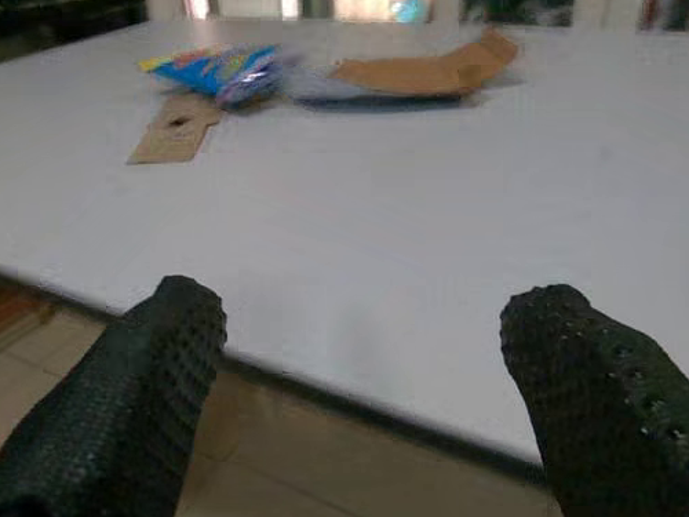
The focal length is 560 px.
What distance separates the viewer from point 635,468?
67mm

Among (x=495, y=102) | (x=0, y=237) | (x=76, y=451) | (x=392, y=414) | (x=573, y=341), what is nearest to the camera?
(x=76, y=451)

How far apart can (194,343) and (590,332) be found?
59mm

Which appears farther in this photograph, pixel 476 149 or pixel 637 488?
pixel 476 149

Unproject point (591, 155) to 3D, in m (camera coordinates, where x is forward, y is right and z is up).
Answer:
(0.355, 0.155, 0.065)

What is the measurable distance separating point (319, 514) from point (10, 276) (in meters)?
0.712

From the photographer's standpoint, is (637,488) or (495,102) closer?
(637,488)

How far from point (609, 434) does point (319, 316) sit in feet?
0.583

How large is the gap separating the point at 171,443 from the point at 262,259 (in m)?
0.214

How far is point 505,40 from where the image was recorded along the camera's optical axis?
0.513m

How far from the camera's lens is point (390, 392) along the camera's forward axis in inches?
7.99

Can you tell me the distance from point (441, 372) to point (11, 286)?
241 mm

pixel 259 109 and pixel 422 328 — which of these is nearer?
pixel 422 328

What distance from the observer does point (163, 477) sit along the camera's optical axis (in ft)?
0.235

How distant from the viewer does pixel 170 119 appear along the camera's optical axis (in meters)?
0.508

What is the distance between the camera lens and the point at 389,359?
8.55 inches

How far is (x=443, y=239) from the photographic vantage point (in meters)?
0.285

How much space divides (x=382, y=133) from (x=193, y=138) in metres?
0.160

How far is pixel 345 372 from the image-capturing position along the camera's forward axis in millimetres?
213

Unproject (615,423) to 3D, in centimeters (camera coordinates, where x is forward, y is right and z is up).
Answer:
(7.1, 3.4, -2.1)

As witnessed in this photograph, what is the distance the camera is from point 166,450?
0.239 feet

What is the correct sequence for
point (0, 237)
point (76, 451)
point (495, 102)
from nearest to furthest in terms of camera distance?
1. point (76, 451)
2. point (0, 237)
3. point (495, 102)

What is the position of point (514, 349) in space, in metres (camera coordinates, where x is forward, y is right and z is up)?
(0.101, 0.030, -0.016)
